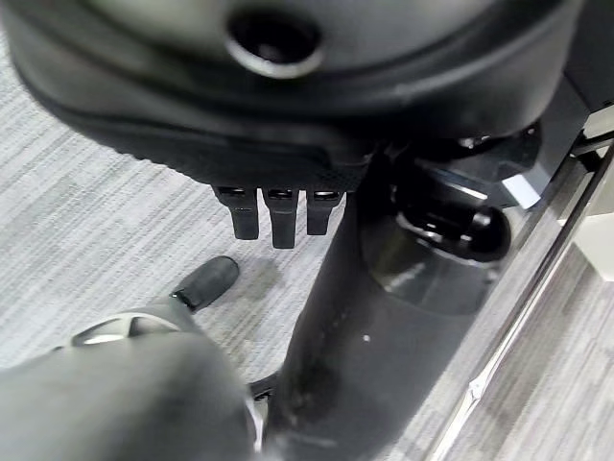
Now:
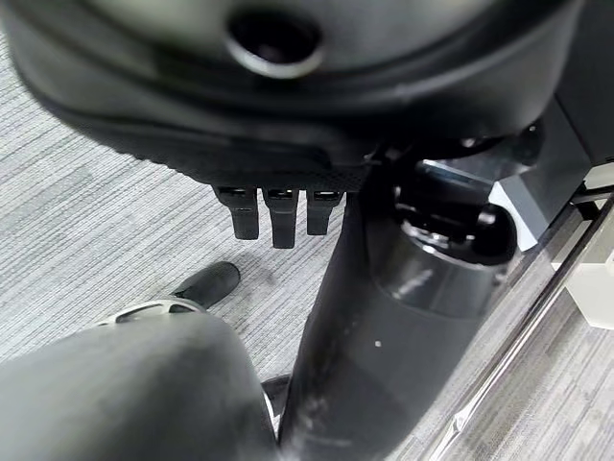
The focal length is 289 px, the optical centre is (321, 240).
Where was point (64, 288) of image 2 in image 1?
[65, 299]
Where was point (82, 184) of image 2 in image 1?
[68, 194]
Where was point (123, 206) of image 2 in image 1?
[112, 211]
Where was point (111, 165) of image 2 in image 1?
[95, 172]
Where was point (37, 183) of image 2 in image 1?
[24, 199]
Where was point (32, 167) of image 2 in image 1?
[16, 183]
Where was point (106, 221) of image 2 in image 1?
[97, 228]
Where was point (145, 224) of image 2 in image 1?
[136, 226]
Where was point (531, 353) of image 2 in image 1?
[546, 315]
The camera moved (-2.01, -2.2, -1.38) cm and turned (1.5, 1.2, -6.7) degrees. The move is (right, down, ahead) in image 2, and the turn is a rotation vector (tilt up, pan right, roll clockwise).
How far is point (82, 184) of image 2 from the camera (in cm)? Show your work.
Match in image 1: (68, 194)
Lens distortion: small
Corrected for the turn = (68, 194) rotated by (-1.5, -1.2, 6.7) degrees = (65, 171)
Disparity in x = 65 - 82 = -17 px
Pixels from centre = 65 - 321 = -256 px
Depth = (focal length · move right - pixels from centre · move ahead) / disparity = (289 · (-2.01) - (-256) · (-1.38)) / (-17) = (-580.89 - 353.28) / (-17) = -934.17 / (-17) = 55.0 cm
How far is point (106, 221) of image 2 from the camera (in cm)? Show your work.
Match in image 1: (97, 228)
Lens distortion: small
Corrected for the turn = (97, 228) rotated by (-1.5, -1.2, 6.7) degrees = (90, 209)
Disparity in x = 90 - 106 = -16 px
Pixels from centre = 90 - 321 = -231 px
Depth = (focal length · move right - pixels from centre · move ahead) / disparity = (289 · (-2.01) - (-231) · (-1.38)) / (-16) = (-580.89 - 318.78) / (-16) = -899.67 / (-16) = 56.2 cm
